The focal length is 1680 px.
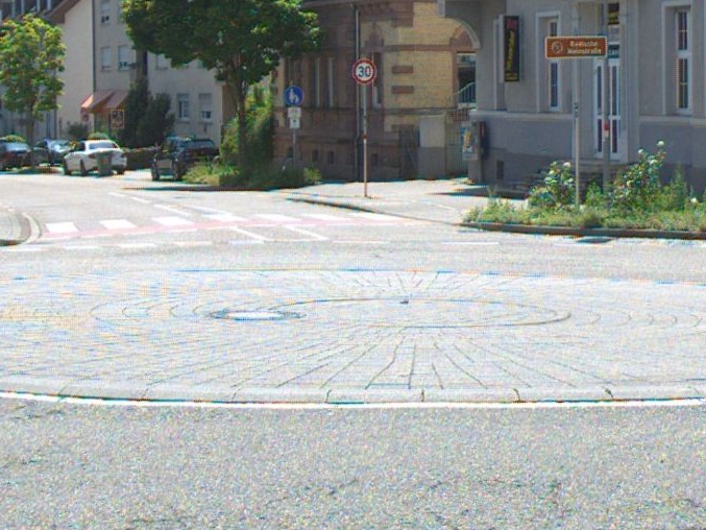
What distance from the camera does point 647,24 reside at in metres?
36.1

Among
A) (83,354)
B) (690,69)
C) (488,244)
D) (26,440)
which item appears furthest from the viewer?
(690,69)

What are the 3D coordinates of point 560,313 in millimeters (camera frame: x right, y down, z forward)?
(1651, 372, 13410)

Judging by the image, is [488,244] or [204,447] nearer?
[204,447]

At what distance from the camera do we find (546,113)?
40342 millimetres

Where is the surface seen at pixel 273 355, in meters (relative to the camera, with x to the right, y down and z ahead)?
(-0.48, 0.53, 10.49)

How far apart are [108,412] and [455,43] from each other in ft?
147

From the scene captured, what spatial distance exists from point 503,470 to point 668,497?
0.78 m

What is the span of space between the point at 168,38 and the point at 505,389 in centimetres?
4630

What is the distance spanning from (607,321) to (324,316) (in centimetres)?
218

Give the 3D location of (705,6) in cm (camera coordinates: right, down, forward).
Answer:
(699, -487, 3286)

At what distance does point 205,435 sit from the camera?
7932mm

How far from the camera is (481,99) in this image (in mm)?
46059

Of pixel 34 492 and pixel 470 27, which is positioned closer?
pixel 34 492

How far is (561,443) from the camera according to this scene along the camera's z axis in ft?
24.5

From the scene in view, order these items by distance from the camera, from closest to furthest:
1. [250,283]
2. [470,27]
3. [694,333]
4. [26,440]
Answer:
[26,440], [694,333], [250,283], [470,27]

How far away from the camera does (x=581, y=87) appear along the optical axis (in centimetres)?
3848

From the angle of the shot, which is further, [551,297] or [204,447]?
[551,297]

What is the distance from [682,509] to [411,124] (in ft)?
151

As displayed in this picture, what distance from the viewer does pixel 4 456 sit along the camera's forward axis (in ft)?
24.7

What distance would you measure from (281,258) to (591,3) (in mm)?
19731

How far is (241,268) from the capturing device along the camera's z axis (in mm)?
18209

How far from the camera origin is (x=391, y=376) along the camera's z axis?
920 centimetres
